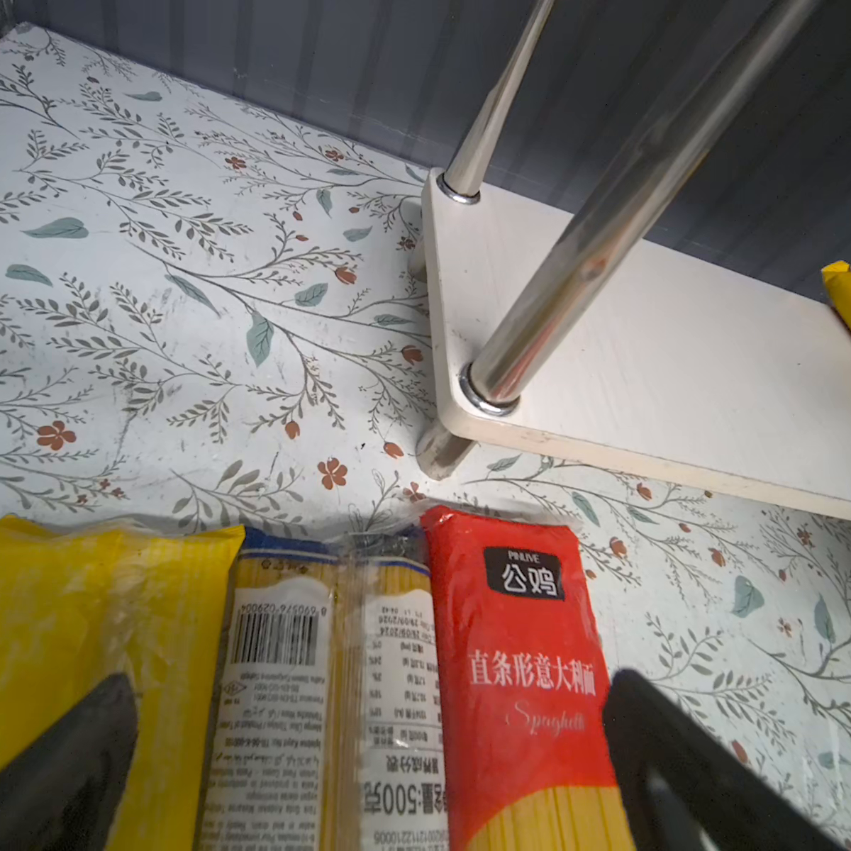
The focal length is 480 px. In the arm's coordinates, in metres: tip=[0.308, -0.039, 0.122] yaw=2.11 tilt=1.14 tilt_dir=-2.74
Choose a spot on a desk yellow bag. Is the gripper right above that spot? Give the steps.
Desk yellow bag: pixel (86, 603)
Going straight down, the gripper lands at: (292, 752)
Gap right in the picture ≈ -0.074 m
Gap up in the picture ≈ 0.037 m
Picture right, in the arm's axes = (cos(yaw), sin(yaw)) = (cos(2.11), sin(2.11)) = (-0.513, 0.858)
Picture up, in the arm's axes = (-sin(yaw), cos(yaw)) = (-0.858, -0.513)
Move = gap right × picture right + gap up × picture up = -0.074 × (-0.513, 0.858) + 0.037 × (-0.858, -0.513) = (0.006, -0.082) m
New position = tip + move = (0.308, -0.039) + (0.006, -0.082) = (0.314, -0.121) m
Distance to move = √(0.006² + (-0.082)²) = 0.082 m
Lined up (within 0.02 m)? 0.082 ≥ 0.02, so no
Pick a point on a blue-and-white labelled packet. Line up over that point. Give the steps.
Blue-and-white labelled packet: pixel (322, 664)
Going straight down, the gripper lands at: (292, 752)
Gap right in the picture ≈ 0.009 m
Gap up in the picture ≈ 0.026 m
Picture right, in the arm's axes = (cos(yaw), sin(yaw)) = (cos(2.11), sin(2.11)) = (-0.513, 0.858)
Picture up, in the arm's axes = (-sin(yaw), cos(yaw)) = (-0.858, -0.513)
Move = gap right × picture right + gap up × picture up = 0.009 × (-0.513, 0.858) + 0.026 × (-0.858, -0.513) = (-0.027, -0.006) m
New position = tip + move = (0.308, -0.039) + (-0.027, -0.006) = (0.281, -0.045) m
Distance to move = √((-0.027)² + (-0.006)²) = 0.028 m
Lined up before the move (within 0.02 m)? 0.028 ≥ 0.02, so no
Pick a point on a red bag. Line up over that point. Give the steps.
Red bag: pixel (506, 626)
Going straight down, the gripper lands at: (292, 752)
Gap right in the picture ≈ 0.087 m
Gap up in the picture ≈ 0.042 m
Picture right, in the arm's axes = (cos(yaw), sin(yaw)) = (cos(2.11), sin(2.11)) = (-0.513, 0.858)
Picture up, in the arm's axes = (-sin(yaw), cos(yaw)) = (-0.858, -0.513)
Move = gap right × picture right + gap up × picture up = 0.087 × (-0.513, 0.858) + 0.042 × (-0.858, -0.513) = (-0.081, 0.053) m
New position = tip + move = (0.308, -0.039) + (-0.081, 0.053) = (0.227, 0.014) m
Distance to move = √((-0.081)² + 0.053²) = 0.097 m
Lined up before the move (within 0.02 m)? 0.097 ≥ 0.02, so no
